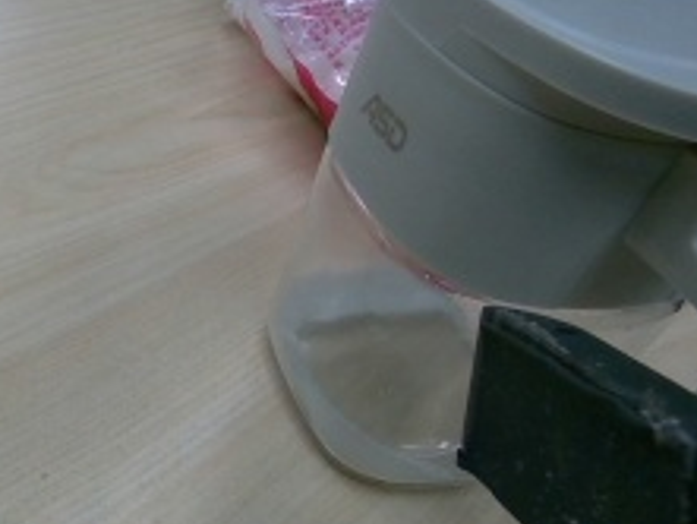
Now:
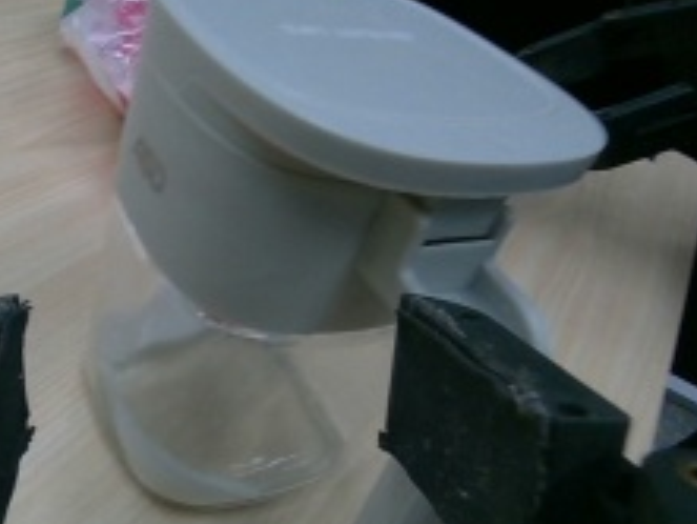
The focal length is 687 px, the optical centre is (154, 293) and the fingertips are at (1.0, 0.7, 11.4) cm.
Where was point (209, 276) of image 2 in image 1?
[449, 241]
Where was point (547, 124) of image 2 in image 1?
out of view
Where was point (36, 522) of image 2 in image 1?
[223, 481]
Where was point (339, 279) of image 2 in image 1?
[602, 248]
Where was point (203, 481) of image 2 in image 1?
[392, 457]
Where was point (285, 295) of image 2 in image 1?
[534, 263]
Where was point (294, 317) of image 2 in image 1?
[540, 288]
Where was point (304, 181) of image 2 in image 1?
[585, 137]
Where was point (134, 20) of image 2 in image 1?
out of view
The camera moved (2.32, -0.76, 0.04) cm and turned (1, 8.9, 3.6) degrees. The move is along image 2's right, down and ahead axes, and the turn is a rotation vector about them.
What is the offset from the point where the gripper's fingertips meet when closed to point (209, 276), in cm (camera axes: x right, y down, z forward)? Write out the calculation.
In image 1: (449, 241)
Lens distortion: small
With the camera's turn undone = (449, 241) rotated by (-1, -8.9, -3.6) degrees = (326, 241)
Disparity in x = 326 − 209 = 117 px
Pixels from centre = 326 − 154 = 172 px
Depth = (focal length × move right − pixels from centre × move ahead) ÷ disparity = (687 × 2.32 − 172 × 0.04) ÷ 117 = (1593.84 − 6.88) ÷ 117 = 1586.96 ÷ 117 = 13.6 cm
Right of the camera = (x − centre x) × depth ÷ focal length = (209 − 154) × 13.6 ÷ 687 = 1.1 cm
Down from the camera = (y − centre y) × depth ÷ focal length = (276 − 293) × 13.6 ÷ 687 = -0.3 cm
From the fingertips = (right, down, depth) − fingertips = (1.1, -0.3, 13.6) − (1.0, 0.7, 11.4) = (0.1, -1.0, 2.2) cm
Between the fingers? no
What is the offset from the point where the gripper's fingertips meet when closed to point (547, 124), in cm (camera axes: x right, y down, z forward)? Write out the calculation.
In image 1: out of view, so can't triangulate
Estimated depth ≈ 12.5 cm
Right of the camera = (x − centre x) × depth ÷ focal length = (547 − 154) × 12.5 ÷ 687 = 7.2 cm
Down from the camera = (y − centre y) × depth ÷ focal length = (124 − 293) × 12.5 ÷ 687 = -3.1 cm
From the fingertips = (right, down, depth) − fingertips = (7.2, -3.1, 12.5) − (1.0, 0.7, 11.4) = (6.2, -3.8, 1.1) cm
Between the fingers? no
